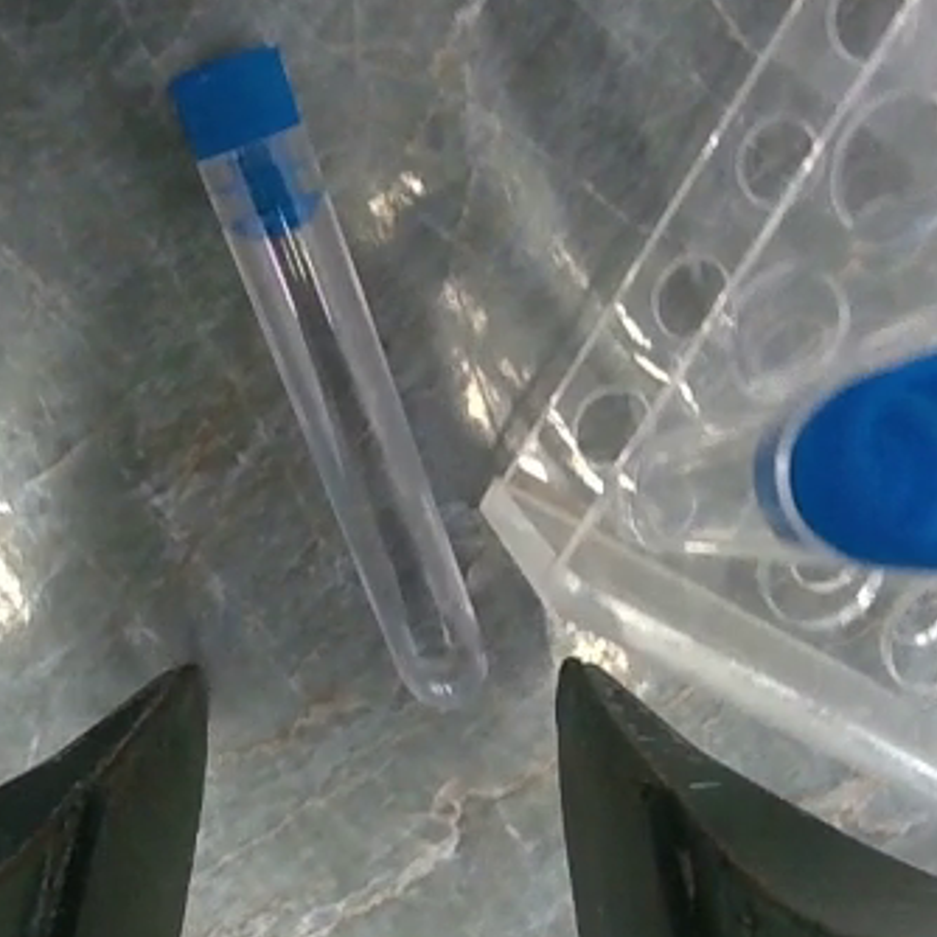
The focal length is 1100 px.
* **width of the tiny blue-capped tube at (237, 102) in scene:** 1.3 cm
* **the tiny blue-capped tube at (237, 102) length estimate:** 8.9 cm
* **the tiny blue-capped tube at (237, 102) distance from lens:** 11.8 cm
